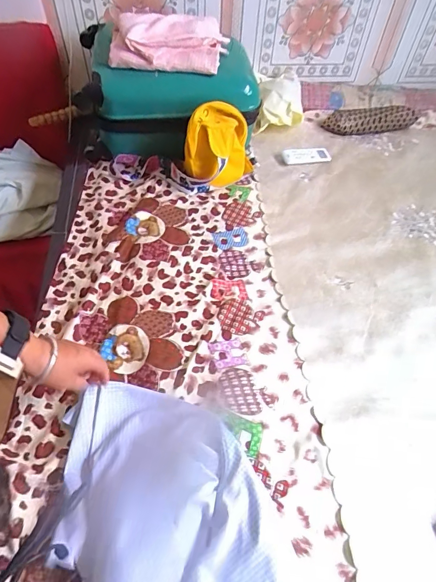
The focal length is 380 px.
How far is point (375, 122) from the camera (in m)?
1.104
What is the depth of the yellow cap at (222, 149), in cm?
87.1
